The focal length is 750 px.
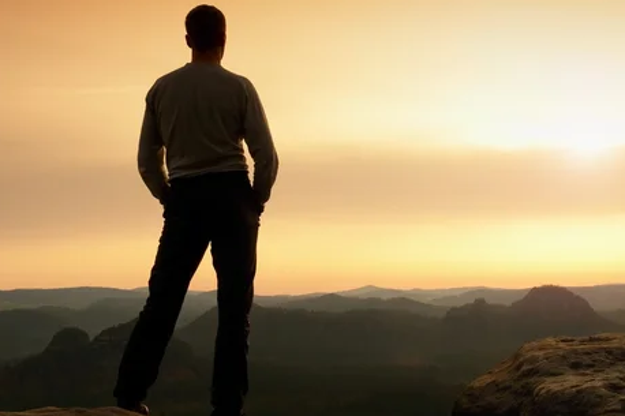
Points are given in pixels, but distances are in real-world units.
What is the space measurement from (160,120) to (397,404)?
7239cm

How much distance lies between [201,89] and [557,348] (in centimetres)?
545

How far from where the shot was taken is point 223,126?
7.11 metres

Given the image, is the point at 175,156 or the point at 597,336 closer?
the point at 175,156

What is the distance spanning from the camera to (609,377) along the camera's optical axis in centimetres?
781

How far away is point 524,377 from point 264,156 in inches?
166

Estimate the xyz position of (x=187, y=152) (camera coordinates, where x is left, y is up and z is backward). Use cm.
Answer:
(117, 53, -714)

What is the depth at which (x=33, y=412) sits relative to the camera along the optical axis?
6.60m

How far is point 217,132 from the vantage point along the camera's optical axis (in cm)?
710

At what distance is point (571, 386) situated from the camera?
764 centimetres

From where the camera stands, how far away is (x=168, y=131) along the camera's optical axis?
7273 mm

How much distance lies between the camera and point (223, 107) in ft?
23.3

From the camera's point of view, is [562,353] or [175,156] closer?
[175,156]

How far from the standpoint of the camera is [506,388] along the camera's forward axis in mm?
8855

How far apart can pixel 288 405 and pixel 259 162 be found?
7182cm

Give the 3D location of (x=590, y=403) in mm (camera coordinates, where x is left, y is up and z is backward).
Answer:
(-2691, -1890, -7182)

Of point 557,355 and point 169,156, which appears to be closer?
point 169,156

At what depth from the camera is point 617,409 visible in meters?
6.94

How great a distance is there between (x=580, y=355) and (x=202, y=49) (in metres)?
5.56

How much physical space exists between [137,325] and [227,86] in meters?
2.39

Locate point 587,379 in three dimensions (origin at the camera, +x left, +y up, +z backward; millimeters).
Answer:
(-2898, -1812, -7817)
